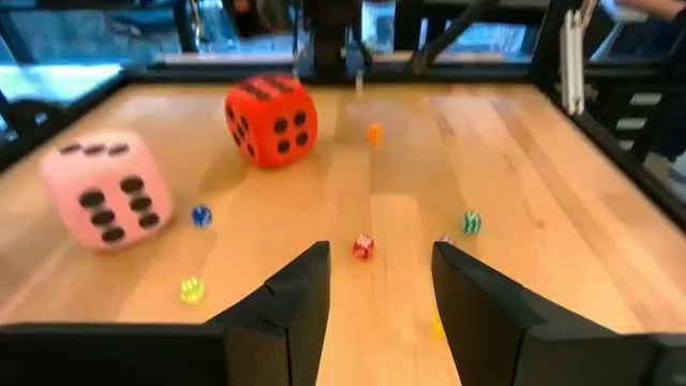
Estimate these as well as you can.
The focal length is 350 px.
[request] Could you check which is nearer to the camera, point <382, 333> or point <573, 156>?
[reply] Point <382, 333>
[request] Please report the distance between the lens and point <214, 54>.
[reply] 68.3 cm
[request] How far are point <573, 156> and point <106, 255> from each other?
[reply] 51.1 cm
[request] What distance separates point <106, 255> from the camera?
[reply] 29.5 cm
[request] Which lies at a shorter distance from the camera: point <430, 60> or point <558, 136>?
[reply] Point <558, 136>
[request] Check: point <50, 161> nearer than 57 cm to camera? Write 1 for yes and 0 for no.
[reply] 1
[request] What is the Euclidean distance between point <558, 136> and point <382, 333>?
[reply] 37.8 cm
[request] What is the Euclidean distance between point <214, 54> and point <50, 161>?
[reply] 49.0 cm
